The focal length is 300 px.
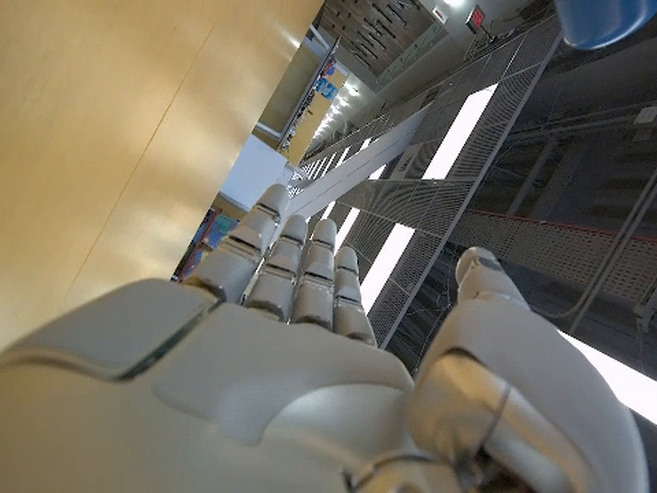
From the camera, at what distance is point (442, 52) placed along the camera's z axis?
5411mm

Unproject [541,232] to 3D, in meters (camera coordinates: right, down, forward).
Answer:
(1.700, -0.106, 2.225)

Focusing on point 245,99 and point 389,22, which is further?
point 389,22

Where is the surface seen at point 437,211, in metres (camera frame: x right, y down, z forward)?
(1.226, -0.358, 3.259)

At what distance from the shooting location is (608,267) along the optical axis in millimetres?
1641

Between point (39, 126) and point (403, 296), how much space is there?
3132mm

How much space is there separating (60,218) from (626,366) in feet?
6.293

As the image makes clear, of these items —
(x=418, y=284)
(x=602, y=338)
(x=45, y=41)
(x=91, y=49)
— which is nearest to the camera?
(x=45, y=41)

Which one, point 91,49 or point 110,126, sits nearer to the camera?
point 91,49

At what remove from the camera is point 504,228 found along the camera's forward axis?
2.601 meters

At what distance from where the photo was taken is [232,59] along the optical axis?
631 mm

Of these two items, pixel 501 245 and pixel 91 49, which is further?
pixel 501 245

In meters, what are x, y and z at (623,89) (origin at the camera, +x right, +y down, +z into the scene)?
(2.974, -1.462, 2.741)

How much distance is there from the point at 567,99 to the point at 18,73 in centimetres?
445.4

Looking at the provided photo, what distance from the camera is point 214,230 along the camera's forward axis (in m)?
4.700

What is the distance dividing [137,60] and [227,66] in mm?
334

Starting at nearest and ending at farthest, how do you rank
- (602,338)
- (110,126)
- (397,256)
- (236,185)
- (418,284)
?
(110,126) → (602,338) → (418,284) → (397,256) → (236,185)

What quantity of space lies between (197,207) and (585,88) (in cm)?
403.3

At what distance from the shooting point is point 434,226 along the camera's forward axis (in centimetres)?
319.9

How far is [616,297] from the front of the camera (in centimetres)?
154.8

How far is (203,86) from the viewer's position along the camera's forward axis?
561 millimetres

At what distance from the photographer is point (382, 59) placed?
246.26 inches

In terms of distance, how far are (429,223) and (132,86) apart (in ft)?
10.703
